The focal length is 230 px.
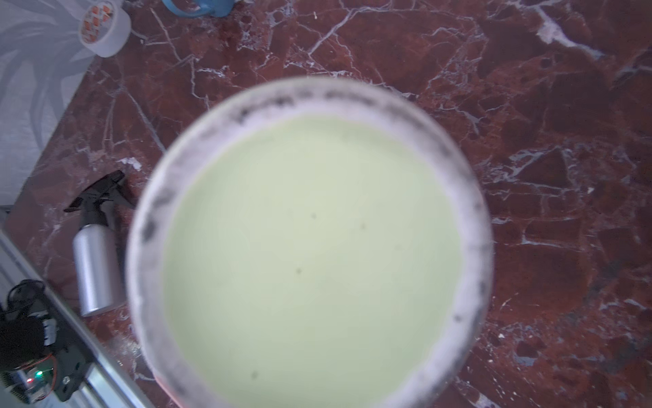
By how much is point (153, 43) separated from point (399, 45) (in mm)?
417

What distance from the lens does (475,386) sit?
22.4cm

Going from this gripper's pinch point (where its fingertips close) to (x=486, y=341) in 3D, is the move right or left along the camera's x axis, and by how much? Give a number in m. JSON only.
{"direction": "right", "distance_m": 0.169}

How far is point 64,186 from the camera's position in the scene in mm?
411

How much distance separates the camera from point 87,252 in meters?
0.318

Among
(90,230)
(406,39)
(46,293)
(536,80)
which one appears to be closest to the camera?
(536,80)

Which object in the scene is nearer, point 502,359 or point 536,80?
point 502,359

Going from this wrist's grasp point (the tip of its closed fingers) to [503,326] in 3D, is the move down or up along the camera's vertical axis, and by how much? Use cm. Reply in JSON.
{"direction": "down", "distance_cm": 6.1}

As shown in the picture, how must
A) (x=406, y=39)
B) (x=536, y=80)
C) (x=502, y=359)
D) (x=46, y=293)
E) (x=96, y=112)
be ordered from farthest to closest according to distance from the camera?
(x=96, y=112), (x=46, y=293), (x=406, y=39), (x=536, y=80), (x=502, y=359)

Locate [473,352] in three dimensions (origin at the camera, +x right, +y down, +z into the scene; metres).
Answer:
(0.156, 0.136, 0.228)

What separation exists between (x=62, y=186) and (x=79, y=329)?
23.7 centimetres

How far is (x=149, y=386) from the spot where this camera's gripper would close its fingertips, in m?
0.363

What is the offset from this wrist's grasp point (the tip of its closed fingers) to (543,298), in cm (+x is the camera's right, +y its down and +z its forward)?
(21.9, 3.3, 12.7)

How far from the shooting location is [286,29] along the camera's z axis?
0.340m

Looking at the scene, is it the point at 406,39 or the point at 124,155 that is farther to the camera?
the point at 124,155

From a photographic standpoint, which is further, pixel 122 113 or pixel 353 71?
pixel 122 113

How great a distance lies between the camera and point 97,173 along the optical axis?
394 millimetres

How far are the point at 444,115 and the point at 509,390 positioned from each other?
269 millimetres

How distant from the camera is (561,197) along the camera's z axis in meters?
0.229

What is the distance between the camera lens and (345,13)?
1.044 ft

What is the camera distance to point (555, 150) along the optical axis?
0.773ft

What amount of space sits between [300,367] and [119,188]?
1.277 ft

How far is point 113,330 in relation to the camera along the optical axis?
1.118 ft

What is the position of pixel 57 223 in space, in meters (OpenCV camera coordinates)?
(-0.456, 0.028, 0.402)

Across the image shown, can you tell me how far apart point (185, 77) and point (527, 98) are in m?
0.471

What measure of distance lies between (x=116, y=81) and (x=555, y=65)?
0.644 metres

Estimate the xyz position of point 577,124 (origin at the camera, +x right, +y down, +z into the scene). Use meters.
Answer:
(0.265, -0.077, 0.234)
